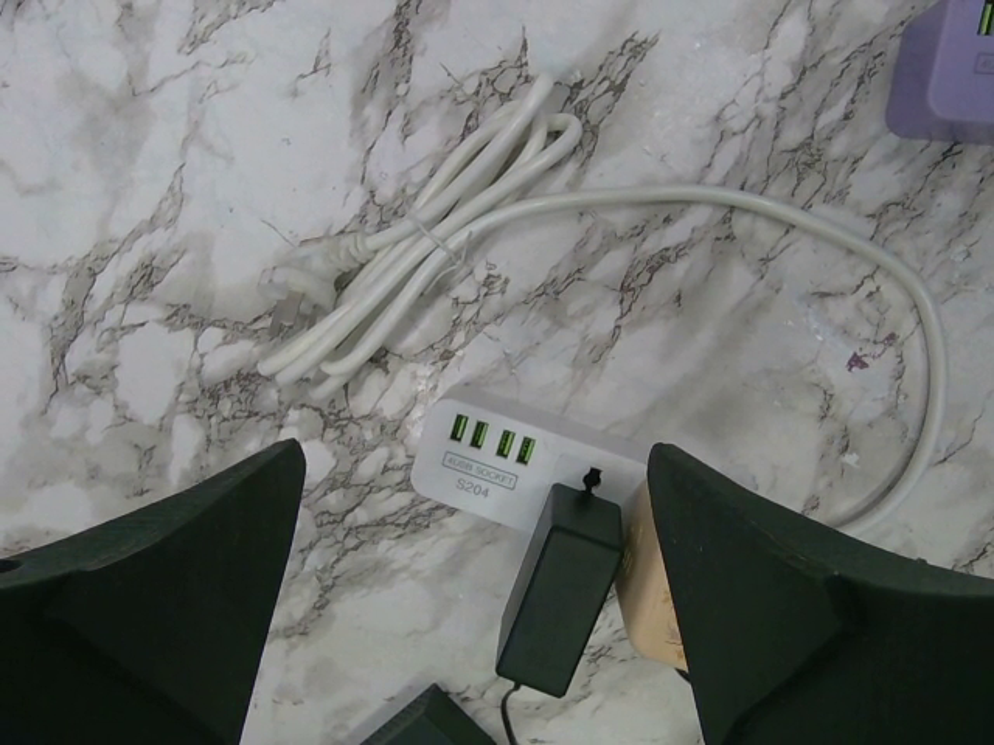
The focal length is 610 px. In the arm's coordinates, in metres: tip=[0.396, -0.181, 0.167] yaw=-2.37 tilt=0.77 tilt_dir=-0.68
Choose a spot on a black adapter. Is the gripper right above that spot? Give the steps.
Black adapter: at (570, 562)
Spot straight below the gripper: (524, 384)
Offset right in the image ≈ 0.023 m
Offset up in the image ≈ -0.059 m
Image right, in the arm's axes = (cos(yaw), sin(yaw)) = (cos(-2.37), sin(-2.37)) = (-0.717, -0.697)
Image up, in the arm's axes = (-sin(yaw), cos(yaw)) = (0.697, -0.717)
Move = offset right × image right + offset up × image up = 0.023 × (-0.717, -0.697) + (-0.059) × (0.697, -0.717) = (-0.058, 0.026) m
Target = tip + move = (0.396, -0.181) + (-0.058, 0.026) = (0.338, -0.155) m
Length of the move = √((-0.058)² + 0.026²) = 0.064 m
Lined up (within 0.02 m)? 0.064 ≥ 0.02, so no
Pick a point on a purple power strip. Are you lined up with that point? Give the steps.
Purple power strip: at (943, 76)
Spot straight below the gripper: (524, 384)
Offset right in the image ≈ 0.162 m
Offset up in the image ≈ 0.123 m
Image right, in the arm's axes = (cos(yaw), sin(yaw)) = (cos(-2.37), sin(-2.37)) = (-0.717, -0.697)
Image up, in the arm's axes = (-sin(yaw), cos(yaw)) = (0.697, -0.717)
Move = offset right × image right + offset up × image up = 0.162 × (-0.717, -0.697) + 0.123 × (0.697, -0.717) = (-0.030, -0.201) m
Target = tip + move = (0.396, -0.181) + (-0.030, -0.201) = (0.366, -0.382) m
Length of the move = √((-0.030)² + (-0.201)²) = 0.203 m
Lined up (within 0.02 m)? 0.203 ≥ 0.02, so no
